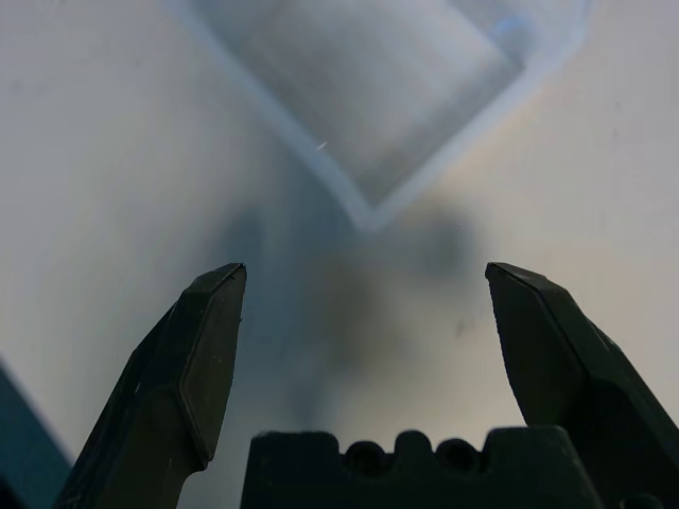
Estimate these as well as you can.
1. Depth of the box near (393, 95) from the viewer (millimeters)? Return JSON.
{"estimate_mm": 171}
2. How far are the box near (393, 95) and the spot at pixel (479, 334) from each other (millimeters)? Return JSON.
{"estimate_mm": 101}
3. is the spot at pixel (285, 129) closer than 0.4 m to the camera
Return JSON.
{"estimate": true}
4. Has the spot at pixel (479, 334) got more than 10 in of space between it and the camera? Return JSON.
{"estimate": false}
